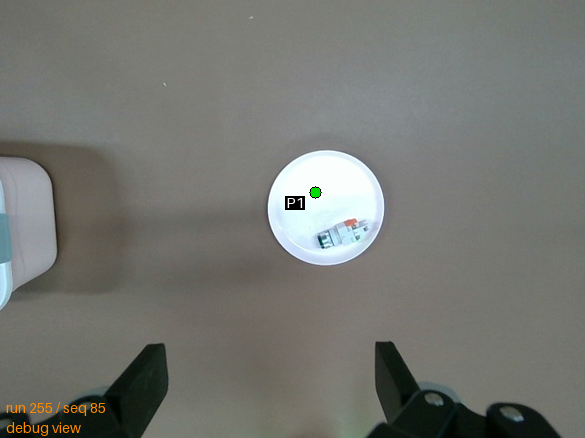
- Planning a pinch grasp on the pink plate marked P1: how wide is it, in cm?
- About 18.7 centimeters.
